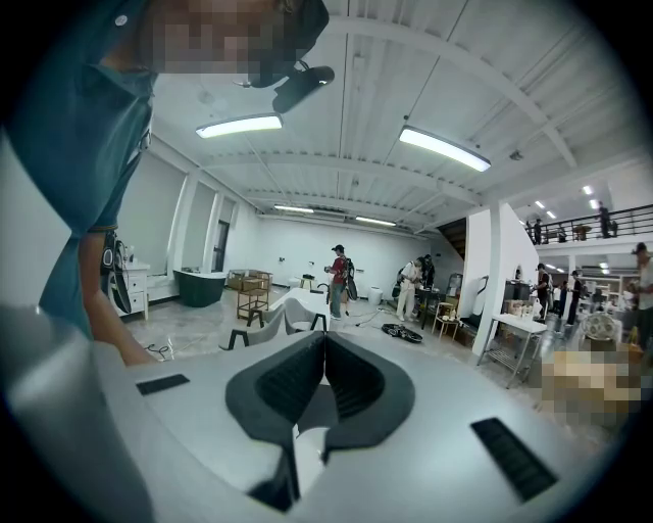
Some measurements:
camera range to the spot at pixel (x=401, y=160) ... 2007mm
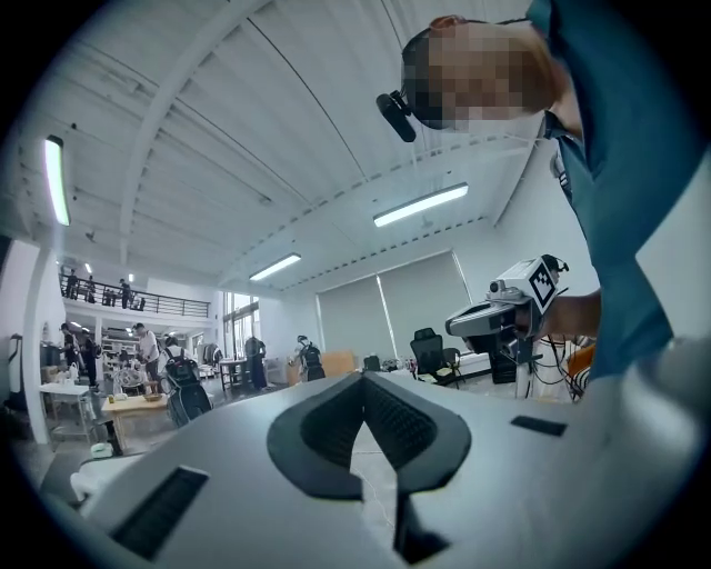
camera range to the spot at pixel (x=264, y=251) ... 2628mm
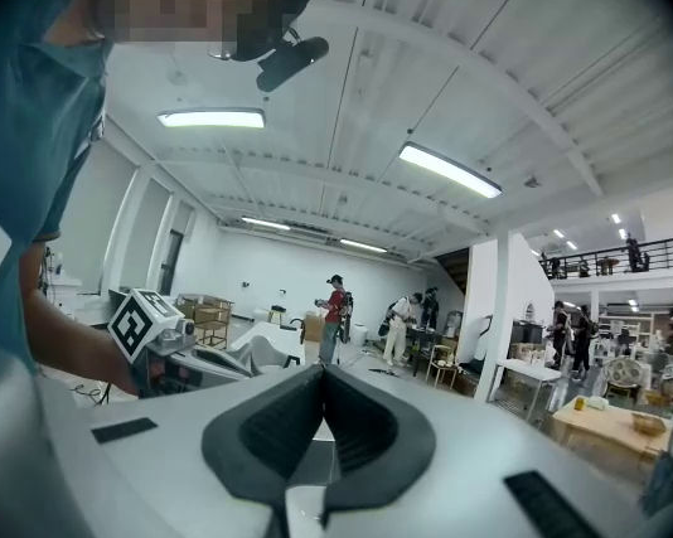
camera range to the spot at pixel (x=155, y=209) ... 2588mm
